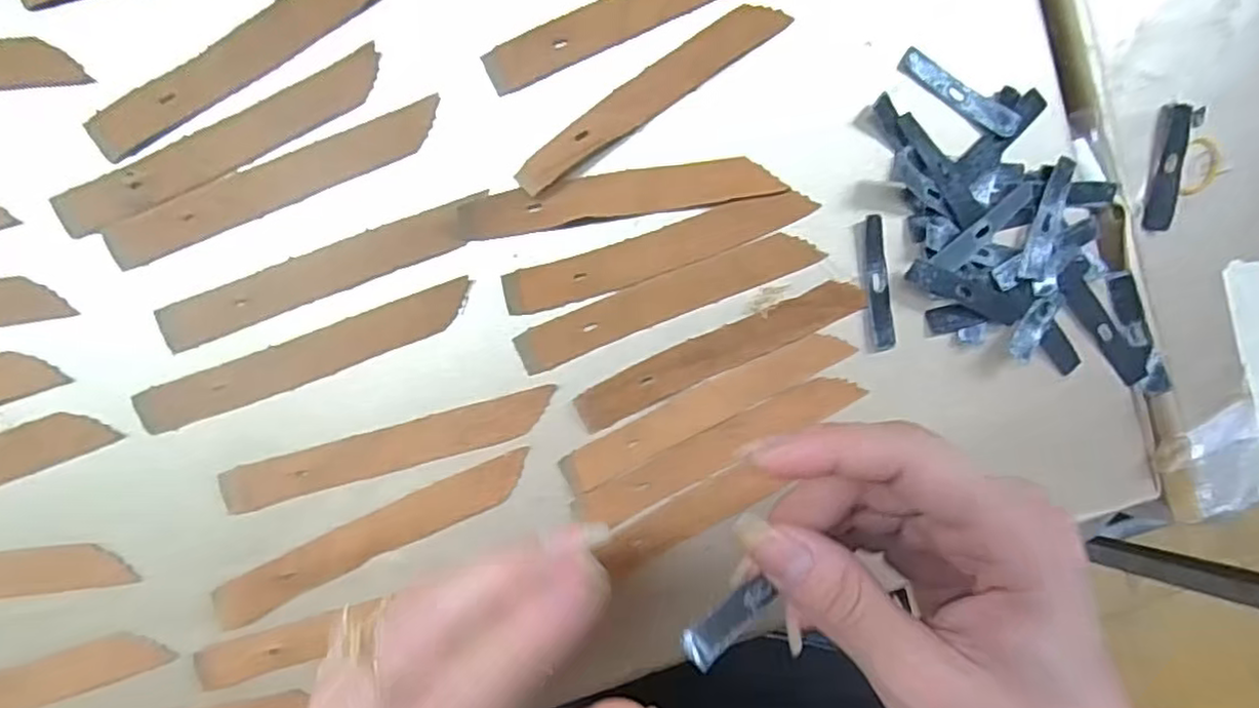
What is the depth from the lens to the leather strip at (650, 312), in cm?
26.9
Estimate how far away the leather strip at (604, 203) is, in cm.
26.0
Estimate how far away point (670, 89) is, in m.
0.256
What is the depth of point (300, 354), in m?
0.254
